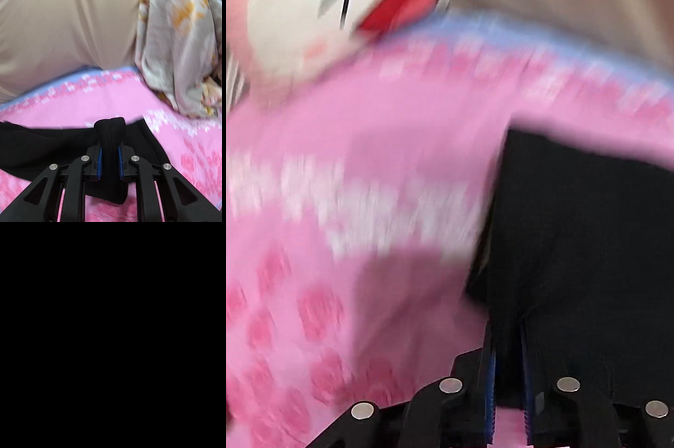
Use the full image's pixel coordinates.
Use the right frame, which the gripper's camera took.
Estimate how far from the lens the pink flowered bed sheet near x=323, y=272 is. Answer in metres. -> The depth of the pink flowered bed sheet near x=323, y=272 is 0.189 metres.
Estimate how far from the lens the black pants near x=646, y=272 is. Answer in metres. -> The depth of the black pants near x=646, y=272 is 0.151 metres.
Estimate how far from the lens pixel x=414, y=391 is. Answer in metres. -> The depth of pixel x=414, y=391 is 0.144 metres.
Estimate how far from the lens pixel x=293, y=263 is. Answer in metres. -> The depth of pixel x=293, y=263 is 0.194 metres.
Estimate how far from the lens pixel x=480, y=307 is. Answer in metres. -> The depth of pixel x=480, y=307 is 0.170 metres.
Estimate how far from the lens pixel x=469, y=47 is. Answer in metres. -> The depth of pixel x=469, y=47 is 0.375 metres.
